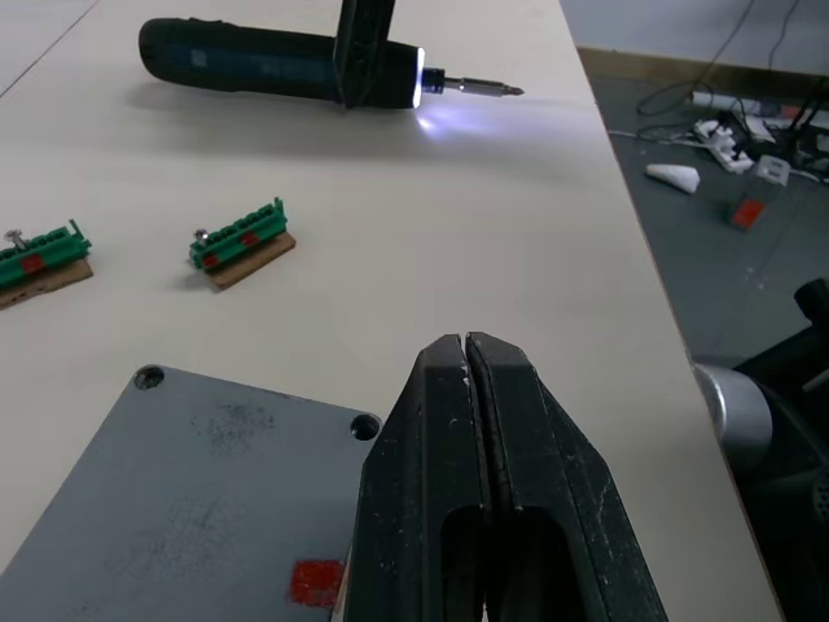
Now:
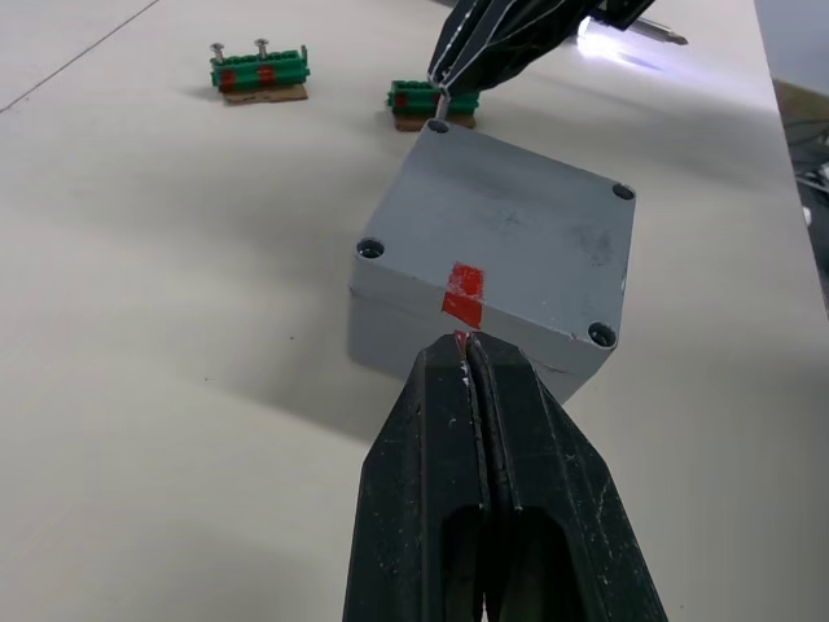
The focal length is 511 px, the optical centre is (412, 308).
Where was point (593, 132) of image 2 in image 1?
[426, 220]
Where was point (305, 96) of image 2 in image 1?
[90, 273]
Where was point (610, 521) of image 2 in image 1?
on the gripper
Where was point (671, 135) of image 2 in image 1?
[510, 197]
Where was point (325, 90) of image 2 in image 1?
[116, 258]
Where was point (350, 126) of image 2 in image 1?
[147, 295]
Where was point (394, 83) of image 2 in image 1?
[186, 235]
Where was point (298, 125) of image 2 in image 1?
[84, 312]
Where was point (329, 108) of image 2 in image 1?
[121, 278]
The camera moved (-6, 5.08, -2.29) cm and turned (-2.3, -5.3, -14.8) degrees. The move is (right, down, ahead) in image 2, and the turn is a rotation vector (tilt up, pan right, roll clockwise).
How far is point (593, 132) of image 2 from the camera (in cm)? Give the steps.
Match in image 1: (426, 220)
Lens distortion: small
Corrected for the turn = (426, 220) rotated by (2.3, 5.3, 14.8) degrees = (498, 211)
Parallax in x = 498 - 593 = -95 px
Pixels from centre = 498 - 412 = 86 px
Depth = (focal length * move right - pixels from centre * move ahead) / parallax = (511 * (-6) - 86 * (-2.29)) / (-95) = (-3066 - (-196.94)) / (-95) = -2869.06 / (-95) = 30.2 cm
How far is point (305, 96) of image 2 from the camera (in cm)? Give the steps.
Match in image 1: (90, 273)
Lens distortion: small
Corrected for the turn = (90, 273) rotated by (2.3, 5.3, 14.8) degrees = (171, 183)
Parallax in x = 171 - 305 = -134 px
Pixels from centre = 171 - 412 = -241 px
Depth = (focal length * move right - pixels from centre * move ahead) / parallax = (511 * (-6) - (-241) * (-2.29)) / (-134) = (-3066 - 551.89) / (-134) = -3617.89 / (-134) = 27.0 cm
